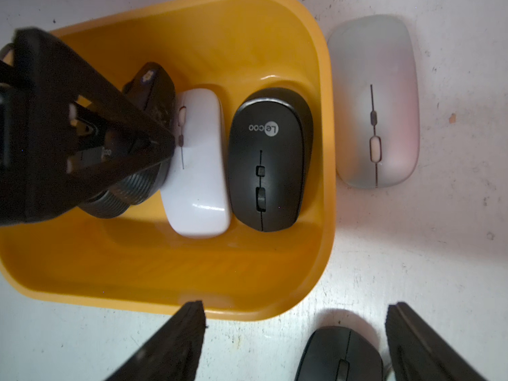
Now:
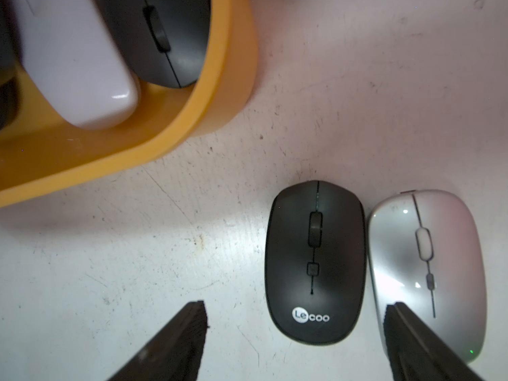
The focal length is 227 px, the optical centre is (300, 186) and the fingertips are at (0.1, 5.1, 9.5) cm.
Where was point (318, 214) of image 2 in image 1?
[345, 364]
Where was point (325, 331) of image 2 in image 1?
out of view
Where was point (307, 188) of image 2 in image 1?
[340, 336]
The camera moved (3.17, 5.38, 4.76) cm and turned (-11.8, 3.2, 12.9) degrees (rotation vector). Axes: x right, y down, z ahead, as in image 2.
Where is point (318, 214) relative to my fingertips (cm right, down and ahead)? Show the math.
Match in image 1: (345, 364)
Lens distortion: small, but non-square pixels can throw off triangulation
Depth by eye ≈ 12.5 cm
Right of the camera = (x − centre x) × depth / focal length = (318 − 300) × 12.5 / 227 = 1.0 cm
Down from the camera = (y − centre y) × depth / focal length = (214 − 186) × 12.5 / 227 = 1.5 cm
Offset = (right, down, depth) − fingertips = (1.0, 1.5, 12.5) − (0.1, 5.1, 9.5) = (0.9, -3.6, 3.0) cm
Between the fingers? no
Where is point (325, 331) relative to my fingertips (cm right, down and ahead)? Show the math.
Match in image 1: out of view, so can't triangulate
Depth by eye ≈ 12.8 cm
Right of the camera ≈ 1.4 cm
Down from the camera ≈ 7.6 cm
Offset = (right, down, depth) − fingertips = (1.4, 7.6, 12.8) − (0.1, 5.1, 9.5) = (1.3, 2.5, 3.3) cm
Between the fingers? no
